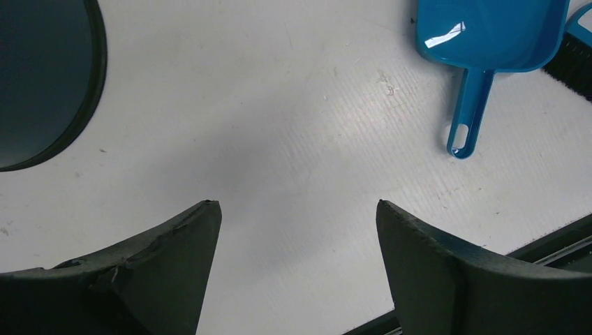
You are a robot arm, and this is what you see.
To grasp the blue dustpan, the jaws have to slide right.
The arm's lateral step to align the jaws with the hand brush is 22.7 centimeters right.
The depth of the blue dustpan is 25.8 centimeters.
Depth-wise, along the approach, the hand brush lies in front of the fingers by 15.8 centimeters.
